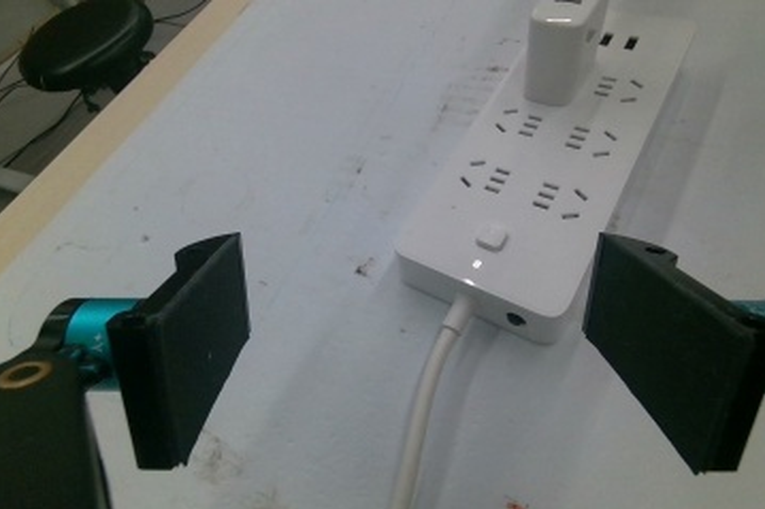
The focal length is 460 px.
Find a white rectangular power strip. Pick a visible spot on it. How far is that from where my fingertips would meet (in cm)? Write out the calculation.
Where the fingertips would meet: at (414, 286), depth ≈ 11.4 cm
White rectangular power strip: at (499, 239), depth ≈ 21.3 cm
Ahead = object depth − fingertip depth = 21.3 − 11.4 = 9.9 cm
Right of the fingertips ≈ 4.8 cm
Down from the fingertips ≈ -1.5 cm
Distance = √(ahead² + right² + down²) = √(9.9² + 4.8² + (-1.5)²) = 11.1 cm
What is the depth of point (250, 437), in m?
0.22
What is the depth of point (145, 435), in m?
0.07
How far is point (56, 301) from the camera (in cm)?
29.3
